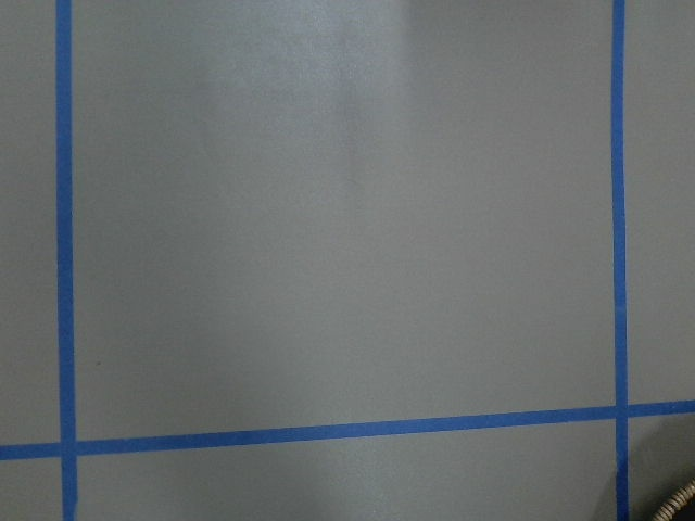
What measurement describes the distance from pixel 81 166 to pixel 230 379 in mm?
176

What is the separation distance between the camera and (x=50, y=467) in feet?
1.103

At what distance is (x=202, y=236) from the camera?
0.347 metres

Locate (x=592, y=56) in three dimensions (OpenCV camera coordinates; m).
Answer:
(0.185, -0.153, 0.378)

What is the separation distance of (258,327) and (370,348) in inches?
3.20

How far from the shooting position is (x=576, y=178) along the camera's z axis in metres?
0.377

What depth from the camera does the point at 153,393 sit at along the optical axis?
0.344 metres

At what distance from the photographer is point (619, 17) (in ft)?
1.247

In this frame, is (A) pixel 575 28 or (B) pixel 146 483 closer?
(B) pixel 146 483

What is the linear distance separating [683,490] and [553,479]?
8.5 centimetres

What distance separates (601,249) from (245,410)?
0.288m

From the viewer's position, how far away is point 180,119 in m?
0.344

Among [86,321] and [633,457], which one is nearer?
[86,321]

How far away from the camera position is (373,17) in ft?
1.178

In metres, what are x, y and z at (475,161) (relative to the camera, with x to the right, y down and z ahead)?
(0.094, -0.072, 0.368)

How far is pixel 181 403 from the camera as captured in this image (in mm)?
346

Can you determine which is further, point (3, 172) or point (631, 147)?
point (631, 147)

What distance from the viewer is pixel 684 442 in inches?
15.33

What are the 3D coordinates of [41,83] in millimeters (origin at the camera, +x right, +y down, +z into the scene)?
(-205, -118, 334)

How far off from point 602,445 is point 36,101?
1.559ft

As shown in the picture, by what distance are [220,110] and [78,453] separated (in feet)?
0.831
